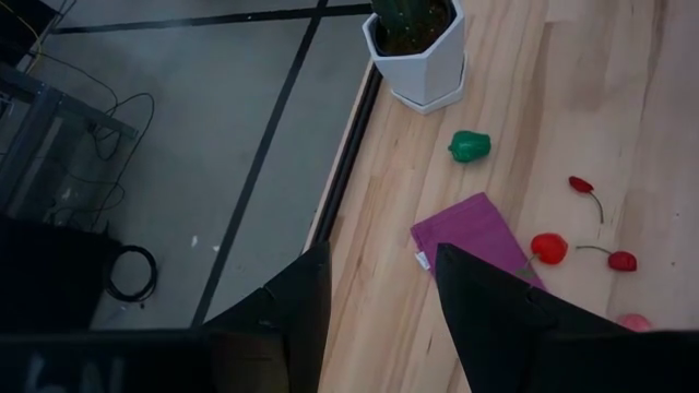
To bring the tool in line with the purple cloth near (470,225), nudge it right.
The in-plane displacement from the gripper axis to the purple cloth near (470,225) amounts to 15.2cm to the right and 14.5cm down.
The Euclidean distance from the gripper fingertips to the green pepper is 42.7cm.
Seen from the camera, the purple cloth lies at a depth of 49.1cm.
